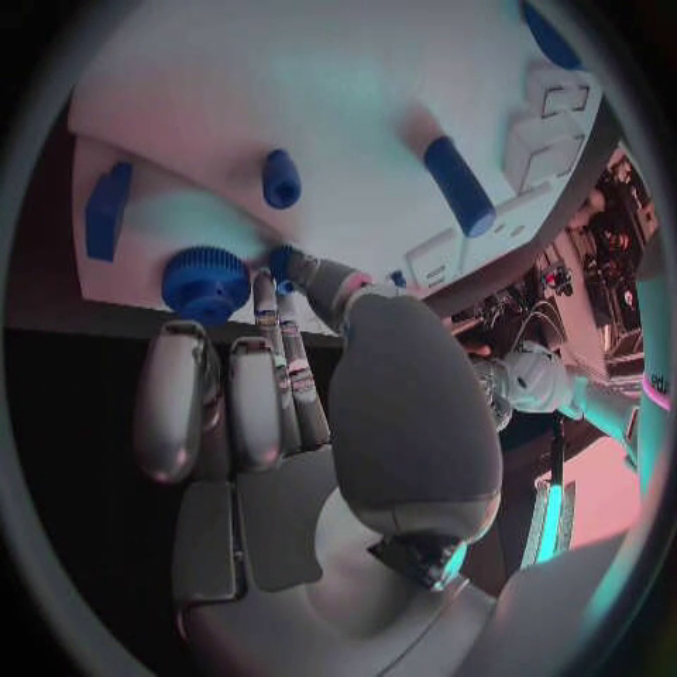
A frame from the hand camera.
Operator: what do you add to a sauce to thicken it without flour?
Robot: A cornstarch slurry
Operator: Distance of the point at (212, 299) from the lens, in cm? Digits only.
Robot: 10.1
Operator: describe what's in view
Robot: A grey robotic hand is reaching its thumb and fingers toward a white panel with several blue parts on it, with a cluttered workspace off to the right.
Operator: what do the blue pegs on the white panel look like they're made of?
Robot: Plastic, by the look of it
